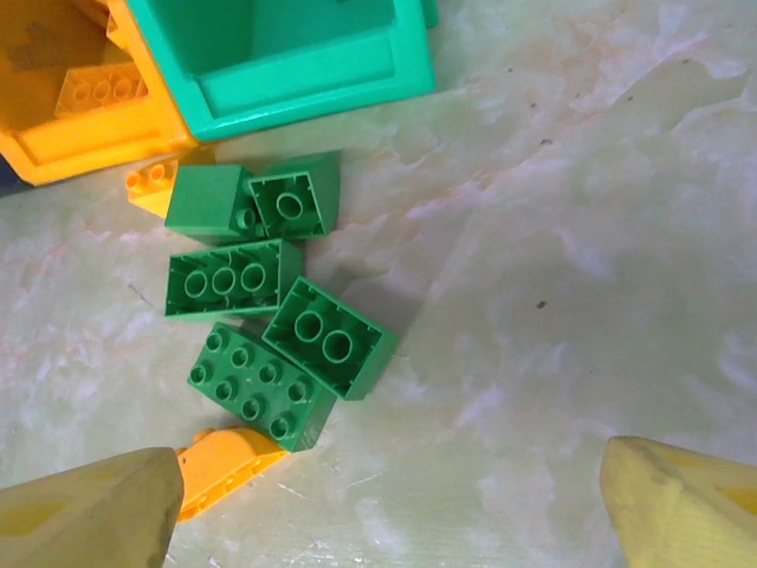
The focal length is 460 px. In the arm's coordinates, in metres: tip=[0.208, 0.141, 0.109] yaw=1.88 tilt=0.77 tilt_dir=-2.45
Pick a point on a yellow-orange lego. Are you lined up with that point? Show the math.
Yellow-orange lego: at (225, 464)
Spot straight below the gripper: (476, 436)
Offset right in the image ~ -0.093 m
Offset up in the image ~ -0.008 m
Image right, in the arm's axes = (cos(yaw), sin(yaw)) = (cos(1.88), sin(1.88)) = (-0.304, 0.953)
Image up, in the arm's axes = (-sin(yaw), cos(yaw)) = (-0.953, -0.304)
Move = offset right * image right + offset up * image up = -0.093 * (-0.304, 0.953) + (-0.008) * (-0.953, -0.304) = (0.036, -0.086) m
Target = tip + move = (0.208, 0.141) + (0.036, -0.086) = (0.244, 0.055) m
Distance to move = sqrt(0.036**2 + (-0.086)**2) = 0.093 m
Lined up (within 0.02 m)? 0.093 >= 0.02, so no
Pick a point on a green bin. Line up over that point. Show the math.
Green bin: at (296, 71)
Spot straight below the gripper: (476, 436)
Offset right in the image ~ -0.059 m
Offset up in the image ~ 0.155 m
Image right, in the arm's axes = (cos(yaw), sin(yaw)) = (cos(1.88), sin(1.88)) = (-0.304, 0.953)
Image up, in the arm's axes = (-sin(yaw), cos(yaw)) = (-0.953, -0.304)
Move = offset right * image right + offset up * image up = -0.059 * (-0.304, 0.953) + 0.155 * (-0.953, -0.304) = (-0.130, -0.103) m
Target = tip + move = (0.208, 0.141) + (-0.130, -0.103) = (0.078, 0.038) m
Distance to move = sqrt((-0.130)**2 + (-0.103)**2) = 0.166 m
Already lined up (within 0.02 m)? 0.166 >= 0.02, so no
